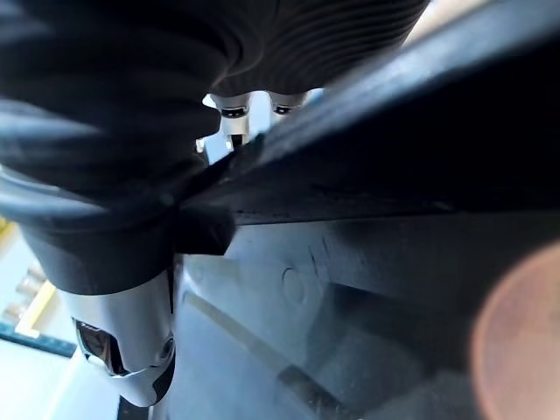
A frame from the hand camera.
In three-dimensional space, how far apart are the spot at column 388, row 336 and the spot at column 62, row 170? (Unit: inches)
3.1 in
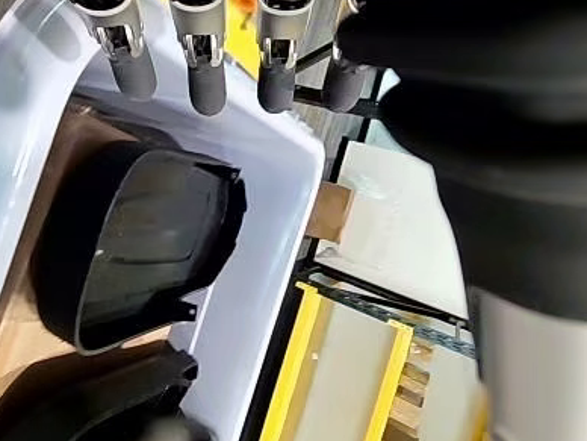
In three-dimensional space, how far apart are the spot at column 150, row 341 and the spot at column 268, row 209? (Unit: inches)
7.5 in
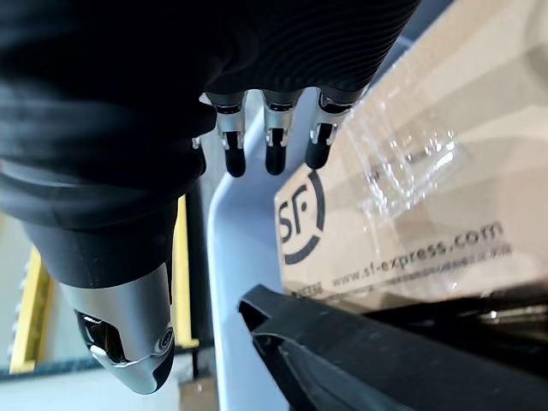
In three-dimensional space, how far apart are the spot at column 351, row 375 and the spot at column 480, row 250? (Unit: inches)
2.7 in
